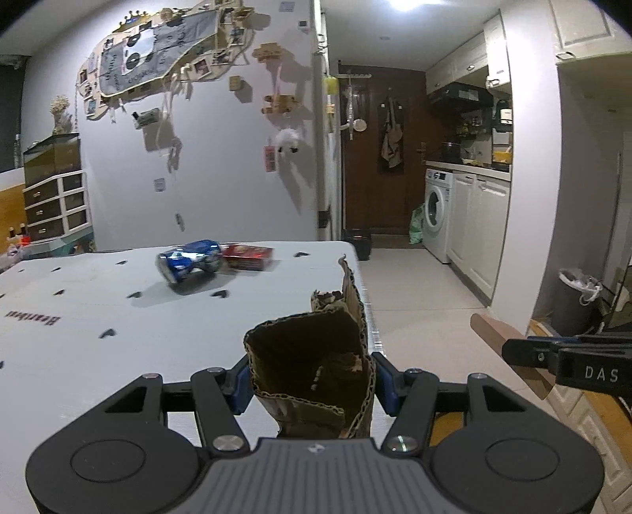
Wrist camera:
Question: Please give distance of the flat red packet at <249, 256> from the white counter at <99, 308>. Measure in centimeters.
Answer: It's about 27.9 cm.

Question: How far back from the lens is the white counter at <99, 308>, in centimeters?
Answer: Depth: 38.7 cm.

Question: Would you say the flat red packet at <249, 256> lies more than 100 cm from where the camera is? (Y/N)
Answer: N

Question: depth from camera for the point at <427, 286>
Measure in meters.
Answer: Roughly 2.140 m.

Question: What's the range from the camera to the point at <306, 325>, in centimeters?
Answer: About 13.0 cm from the camera.

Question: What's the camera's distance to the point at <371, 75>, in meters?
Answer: Around 2.515 m.

